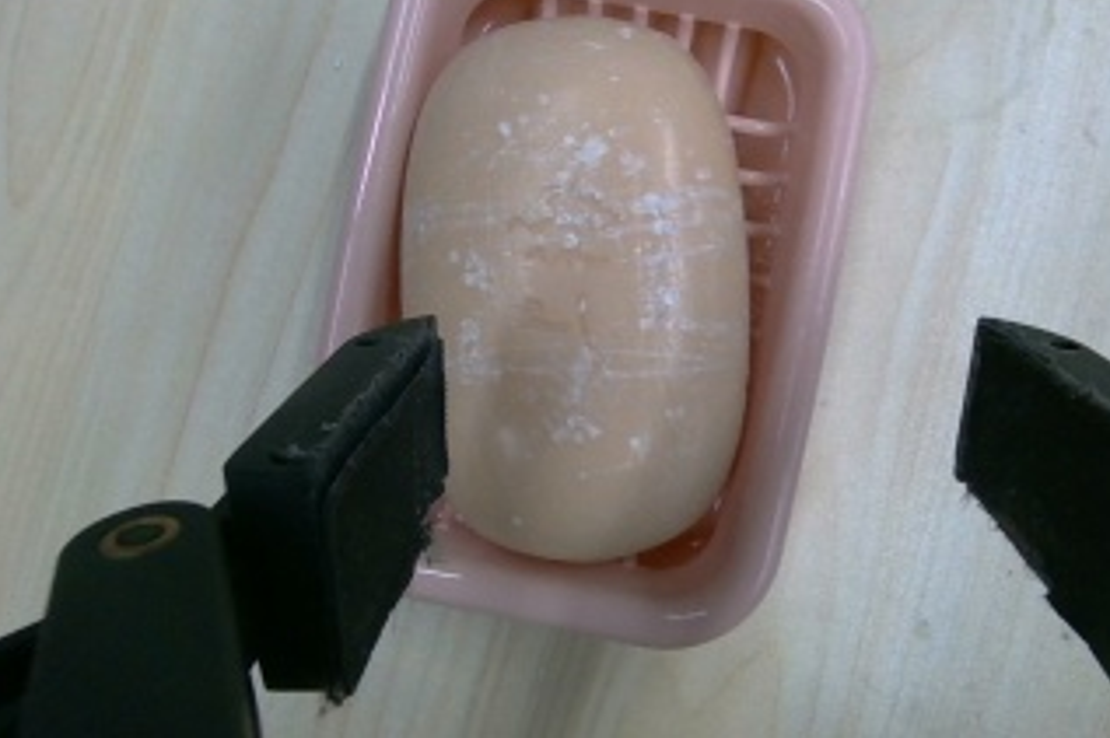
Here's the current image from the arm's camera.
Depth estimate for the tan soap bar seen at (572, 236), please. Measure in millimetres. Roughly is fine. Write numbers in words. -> one hundred sixteen millimetres
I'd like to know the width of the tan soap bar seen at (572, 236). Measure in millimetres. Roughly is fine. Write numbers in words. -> fifty-five millimetres
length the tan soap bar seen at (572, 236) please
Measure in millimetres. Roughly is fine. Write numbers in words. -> eighty-eight millimetres
